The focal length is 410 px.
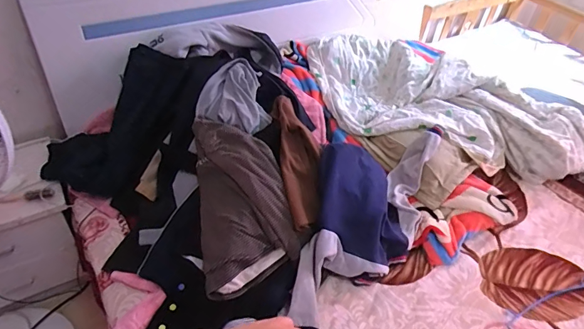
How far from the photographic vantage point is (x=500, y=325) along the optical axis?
1.115 m

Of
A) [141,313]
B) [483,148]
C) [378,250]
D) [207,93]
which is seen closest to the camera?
[141,313]

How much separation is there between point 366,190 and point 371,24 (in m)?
1.118

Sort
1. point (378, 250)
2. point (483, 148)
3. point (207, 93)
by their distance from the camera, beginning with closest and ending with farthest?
point (378, 250) → point (207, 93) → point (483, 148)

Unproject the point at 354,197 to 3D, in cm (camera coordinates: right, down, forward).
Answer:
(18.1, 9.4, 118.6)

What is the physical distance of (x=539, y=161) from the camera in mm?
1500

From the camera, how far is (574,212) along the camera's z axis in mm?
1450

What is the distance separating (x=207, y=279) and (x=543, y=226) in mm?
1119

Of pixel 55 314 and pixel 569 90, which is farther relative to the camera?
pixel 569 90

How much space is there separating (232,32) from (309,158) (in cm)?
64.4

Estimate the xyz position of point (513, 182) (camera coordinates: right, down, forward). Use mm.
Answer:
(821, 65, 1535)

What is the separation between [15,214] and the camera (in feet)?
4.293

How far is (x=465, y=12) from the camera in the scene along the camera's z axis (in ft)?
8.157

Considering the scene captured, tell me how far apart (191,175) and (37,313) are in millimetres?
972

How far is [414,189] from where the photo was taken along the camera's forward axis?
4.440ft

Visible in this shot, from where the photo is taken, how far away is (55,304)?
5.241ft

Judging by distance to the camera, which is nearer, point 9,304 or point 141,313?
point 141,313

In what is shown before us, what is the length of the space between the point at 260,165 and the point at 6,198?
0.877 meters

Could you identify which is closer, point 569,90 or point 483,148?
point 483,148

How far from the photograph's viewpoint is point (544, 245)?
1.338 meters

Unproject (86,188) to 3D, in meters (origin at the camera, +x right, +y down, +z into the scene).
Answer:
(-0.684, 0.079, 1.348)

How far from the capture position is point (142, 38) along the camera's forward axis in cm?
151.3

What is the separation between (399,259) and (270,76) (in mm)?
723
